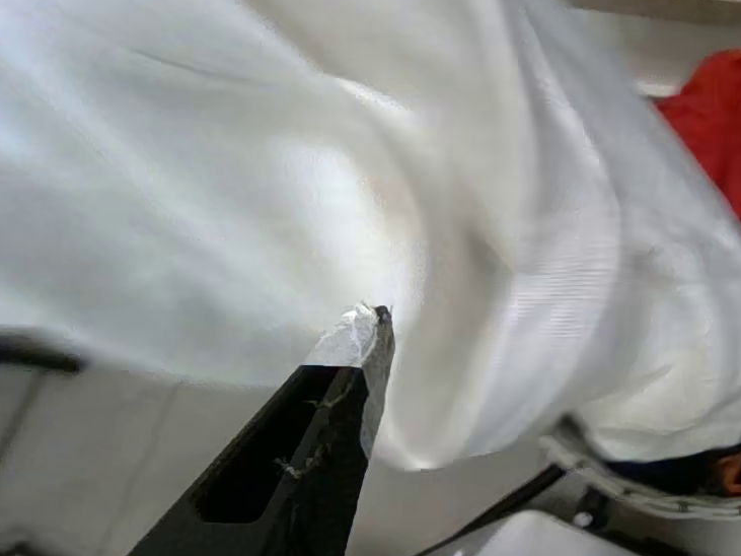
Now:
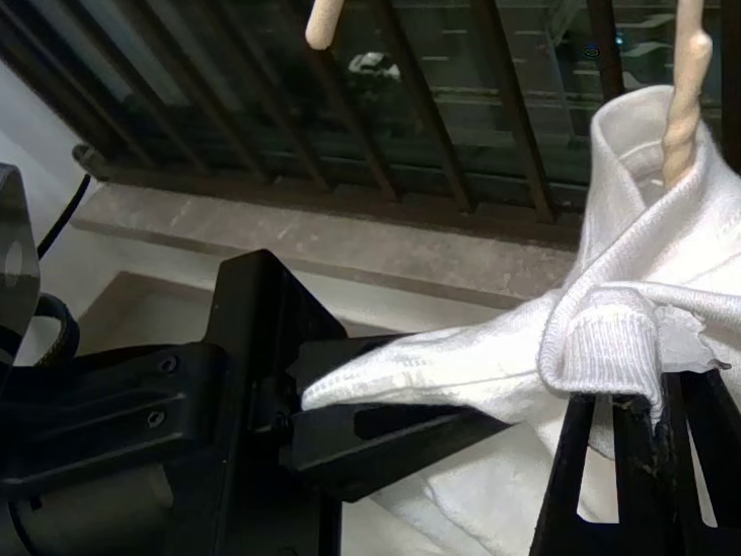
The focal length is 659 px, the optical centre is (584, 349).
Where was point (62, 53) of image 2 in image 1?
out of view
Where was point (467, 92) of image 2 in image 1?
out of view
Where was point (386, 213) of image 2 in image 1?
out of view
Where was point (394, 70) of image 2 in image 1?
out of view
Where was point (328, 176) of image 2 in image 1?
out of view
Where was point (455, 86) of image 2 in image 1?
out of view
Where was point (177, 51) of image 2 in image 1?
out of view
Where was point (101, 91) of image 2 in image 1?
out of view
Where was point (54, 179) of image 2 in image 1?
out of view
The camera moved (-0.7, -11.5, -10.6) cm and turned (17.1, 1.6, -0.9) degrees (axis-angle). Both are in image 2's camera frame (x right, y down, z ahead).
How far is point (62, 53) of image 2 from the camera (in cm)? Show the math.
In image 1: out of view, so can't triangulate
Estimated depth ≈ 98.2 cm
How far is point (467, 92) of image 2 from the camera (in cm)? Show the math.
In image 1: out of view, so can't triangulate
Estimated depth ≈ 78.8 cm
